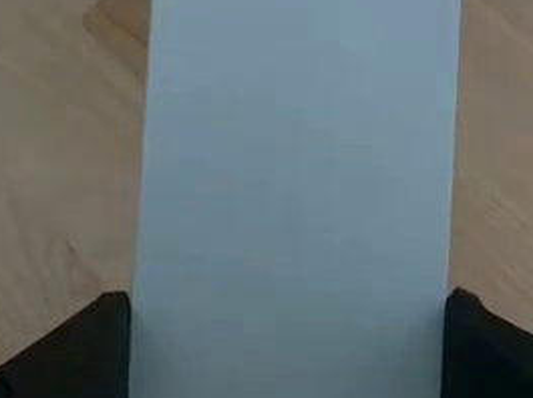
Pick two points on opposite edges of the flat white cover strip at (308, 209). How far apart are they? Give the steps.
Physical span ≈ 4.7 cm
Edges: (142, 201), (449, 216)
Span in the image = √((449 - 142)² + (216 - 201)²) = 307 px
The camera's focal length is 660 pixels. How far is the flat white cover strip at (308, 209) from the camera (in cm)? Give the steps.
Depth = focal length × physical span / span in the image = 660 × 4.7 / 307 = 10.1 cm
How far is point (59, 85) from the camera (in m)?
0.170
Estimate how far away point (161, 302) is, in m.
0.100
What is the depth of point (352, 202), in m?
0.101
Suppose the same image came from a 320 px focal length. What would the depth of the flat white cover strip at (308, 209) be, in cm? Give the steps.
Depth = focal length × physical span / span in the image = 320 × 4.7 / 307 = 4.9 cm
